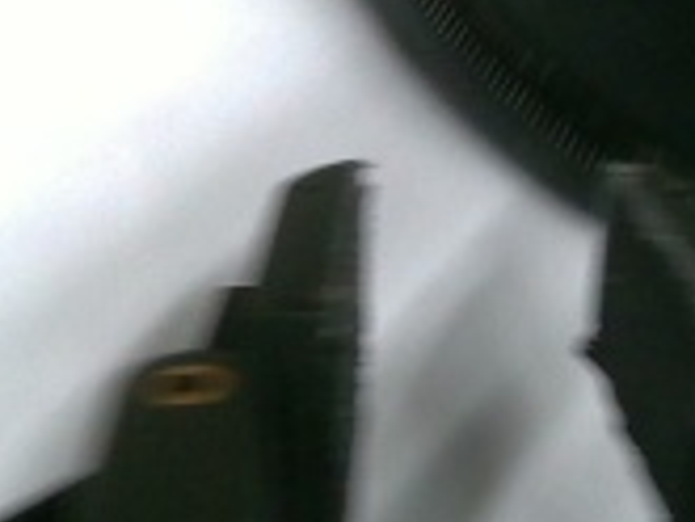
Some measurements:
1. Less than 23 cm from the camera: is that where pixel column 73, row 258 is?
yes
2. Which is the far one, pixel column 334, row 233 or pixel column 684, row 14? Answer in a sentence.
That's pixel column 684, row 14.
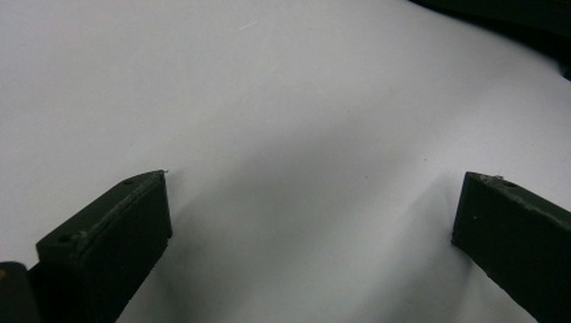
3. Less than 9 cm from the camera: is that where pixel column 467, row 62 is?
no
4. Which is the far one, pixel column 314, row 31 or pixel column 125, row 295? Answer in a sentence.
That's pixel column 314, row 31.
